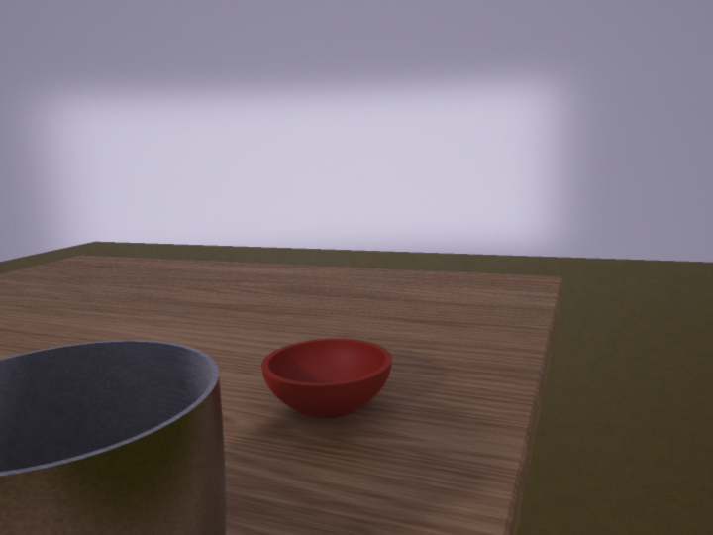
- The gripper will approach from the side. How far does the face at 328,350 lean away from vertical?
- about 15°
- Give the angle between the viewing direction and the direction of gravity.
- about 78°
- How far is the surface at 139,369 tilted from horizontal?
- about 89°
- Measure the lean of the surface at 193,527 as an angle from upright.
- about 3°
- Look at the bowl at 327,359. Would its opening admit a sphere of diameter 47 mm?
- yes
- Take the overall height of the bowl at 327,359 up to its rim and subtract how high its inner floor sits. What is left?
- about 28 mm
